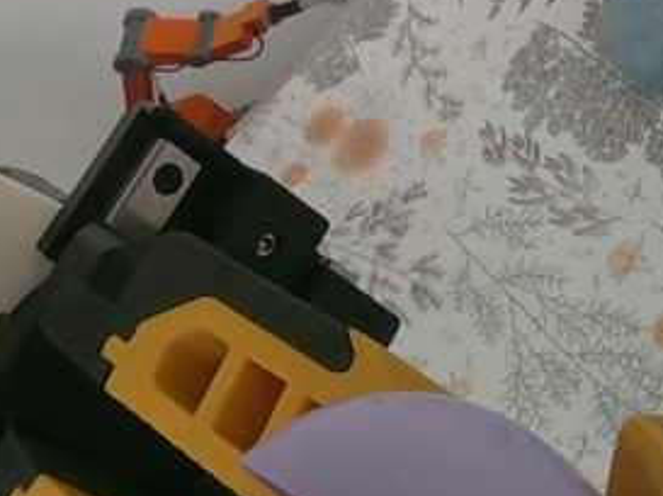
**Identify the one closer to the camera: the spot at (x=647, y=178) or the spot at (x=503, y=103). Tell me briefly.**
the spot at (x=647, y=178)

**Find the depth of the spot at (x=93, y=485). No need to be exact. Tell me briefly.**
158 mm.

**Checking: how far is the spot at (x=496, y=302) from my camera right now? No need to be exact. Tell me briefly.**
Roughly 496 mm.

